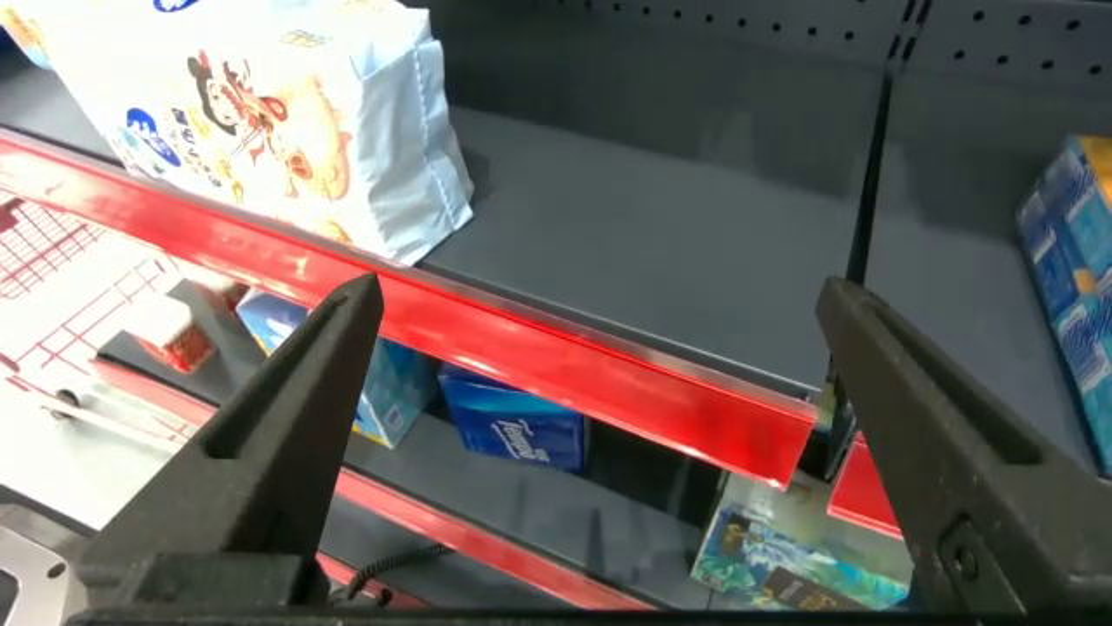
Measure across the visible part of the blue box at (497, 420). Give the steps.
Physical span ~ 15.7 cm
Edges: (446, 401), (584, 453)
Span in pixels = sqrt((584 - 446)**2 + (453 - 401)**2) = 147 px
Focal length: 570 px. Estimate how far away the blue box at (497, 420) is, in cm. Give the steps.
Distance from the camera = focal length * physical span / span in pixels = 570 * 15.7 / 147 = 60.9 cm
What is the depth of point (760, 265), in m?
0.282
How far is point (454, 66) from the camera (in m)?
0.421
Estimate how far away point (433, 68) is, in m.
0.242
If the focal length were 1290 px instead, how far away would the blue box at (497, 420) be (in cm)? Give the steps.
Distance from the camera = focal length * physical span / span in pixels = 1290 * 15.7 / 147 = 137.8 cm
